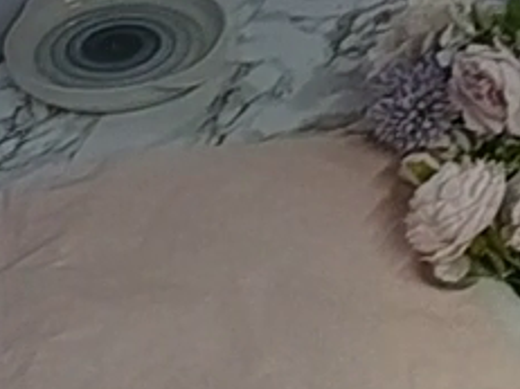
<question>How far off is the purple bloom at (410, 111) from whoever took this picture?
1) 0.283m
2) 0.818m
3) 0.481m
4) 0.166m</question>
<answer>3</answer>
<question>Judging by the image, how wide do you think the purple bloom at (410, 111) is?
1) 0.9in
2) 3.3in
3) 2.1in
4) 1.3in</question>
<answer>3</answer>
